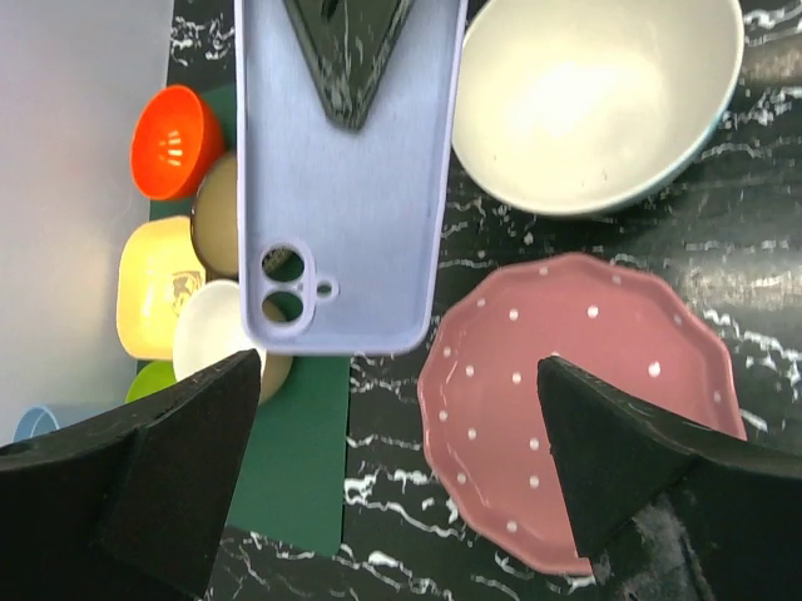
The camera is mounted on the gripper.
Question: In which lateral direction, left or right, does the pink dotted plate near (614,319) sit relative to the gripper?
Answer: Right, as far as I can tell.

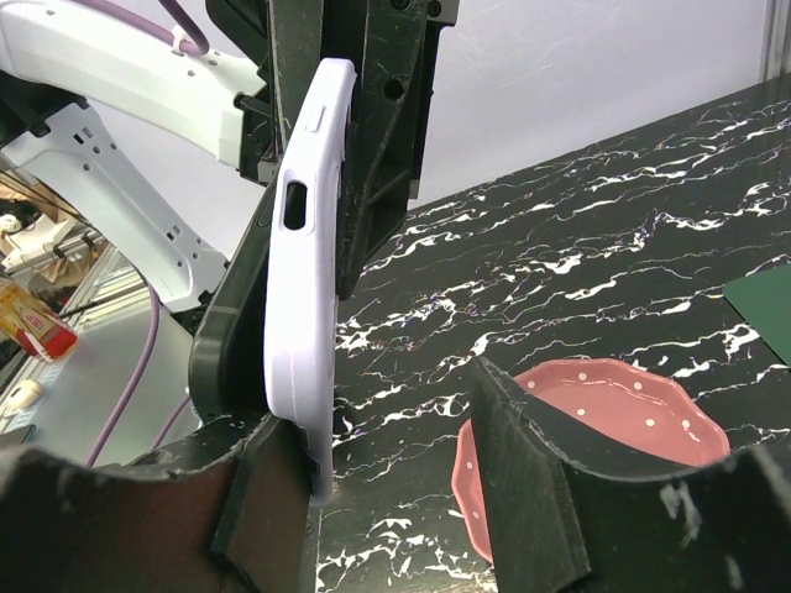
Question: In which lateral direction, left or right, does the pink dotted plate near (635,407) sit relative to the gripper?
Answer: Right, as far as I can tell.

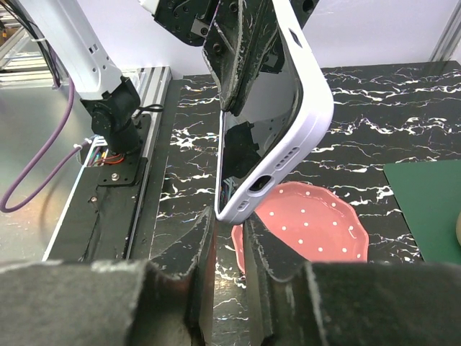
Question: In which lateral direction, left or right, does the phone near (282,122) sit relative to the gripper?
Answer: Right, as far as I can tell.

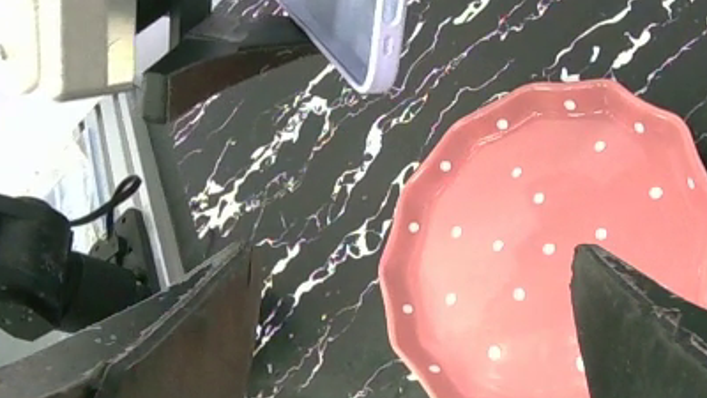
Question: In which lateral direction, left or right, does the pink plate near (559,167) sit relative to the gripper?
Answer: Right, as far as I can tell.

